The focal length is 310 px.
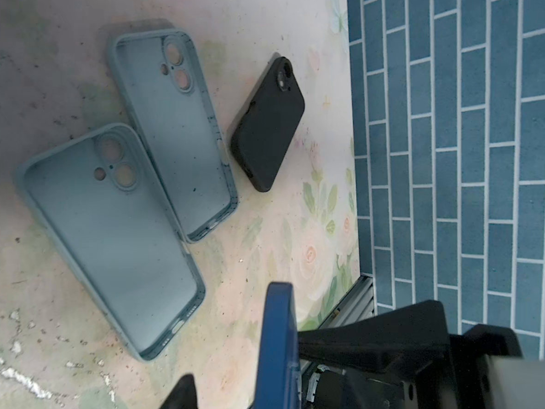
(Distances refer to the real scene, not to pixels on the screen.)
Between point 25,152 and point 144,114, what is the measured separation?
79 millimetres

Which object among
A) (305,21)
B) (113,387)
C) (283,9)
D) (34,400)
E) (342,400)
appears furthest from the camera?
(305,21)

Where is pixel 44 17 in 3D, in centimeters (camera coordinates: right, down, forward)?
(-12.9, -9.9, 17.4)

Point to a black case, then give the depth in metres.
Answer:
(270, 123), 0.346 metres

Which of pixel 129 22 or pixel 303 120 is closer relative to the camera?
pixel 129 22

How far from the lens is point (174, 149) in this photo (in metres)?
0.248

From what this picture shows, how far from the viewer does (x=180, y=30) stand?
246 millimetres

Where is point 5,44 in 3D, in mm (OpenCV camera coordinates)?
(-139, -77, 159)

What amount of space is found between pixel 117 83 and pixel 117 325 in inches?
6.02

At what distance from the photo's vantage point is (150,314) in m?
0.229

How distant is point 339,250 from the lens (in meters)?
0.546

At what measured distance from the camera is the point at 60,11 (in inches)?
7.10

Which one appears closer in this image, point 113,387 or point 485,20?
point 113,387

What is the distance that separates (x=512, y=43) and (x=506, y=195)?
234 mm

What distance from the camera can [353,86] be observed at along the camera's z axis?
0.664m

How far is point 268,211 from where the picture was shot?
361mm

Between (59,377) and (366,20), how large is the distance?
705mm

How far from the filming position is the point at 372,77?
2.101 ft
